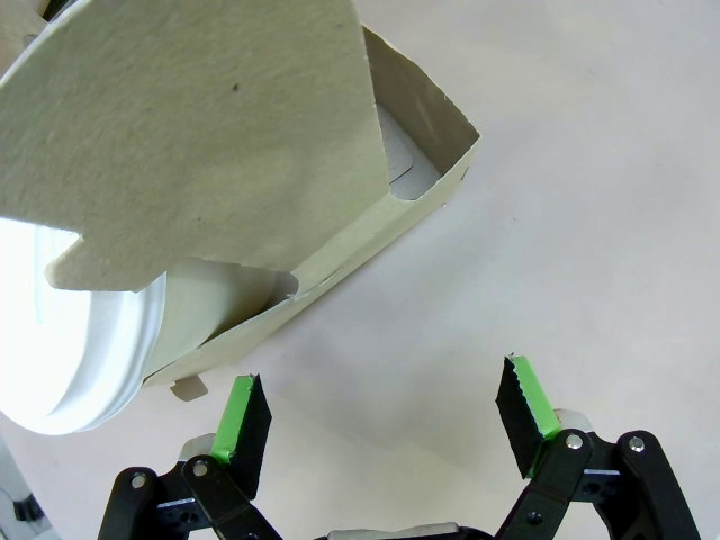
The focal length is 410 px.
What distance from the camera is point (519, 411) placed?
10.8 cm

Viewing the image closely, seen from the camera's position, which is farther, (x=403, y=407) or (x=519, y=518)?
(x=403, y=407)

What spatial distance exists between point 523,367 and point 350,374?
13.6 centimetres

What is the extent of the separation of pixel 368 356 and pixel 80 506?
30.4 cm

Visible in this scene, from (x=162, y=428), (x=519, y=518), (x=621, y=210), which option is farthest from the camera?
(x=162, y=428)

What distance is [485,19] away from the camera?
9.46 inches

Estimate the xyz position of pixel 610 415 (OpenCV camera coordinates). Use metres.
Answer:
(0.158, 0.088, 0.214)

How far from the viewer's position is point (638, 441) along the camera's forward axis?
0.260ft

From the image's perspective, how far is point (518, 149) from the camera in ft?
0.763

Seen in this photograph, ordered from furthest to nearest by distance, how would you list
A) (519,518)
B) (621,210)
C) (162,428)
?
1. (162,428)
2. (621,210)
3. (519,518)

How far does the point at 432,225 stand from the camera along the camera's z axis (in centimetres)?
23.7

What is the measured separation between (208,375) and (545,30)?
1.098 ft

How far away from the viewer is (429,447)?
22.9 centimetres

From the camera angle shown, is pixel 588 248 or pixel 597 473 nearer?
pixel 597 473

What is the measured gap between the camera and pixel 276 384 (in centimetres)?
24.4

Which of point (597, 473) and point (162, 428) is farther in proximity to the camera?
point (162, 428)

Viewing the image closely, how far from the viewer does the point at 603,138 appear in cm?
22.5

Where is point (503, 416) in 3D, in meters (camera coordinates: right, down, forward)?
(0.047, 0.046, 0.122)

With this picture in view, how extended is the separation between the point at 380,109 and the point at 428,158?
44 mm

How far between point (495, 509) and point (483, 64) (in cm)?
28.9

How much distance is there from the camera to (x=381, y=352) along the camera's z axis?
0.777ft

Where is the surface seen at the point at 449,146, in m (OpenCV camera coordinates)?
(0.046, -0.066, 0.199)

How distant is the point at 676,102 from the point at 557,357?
8.35 inches
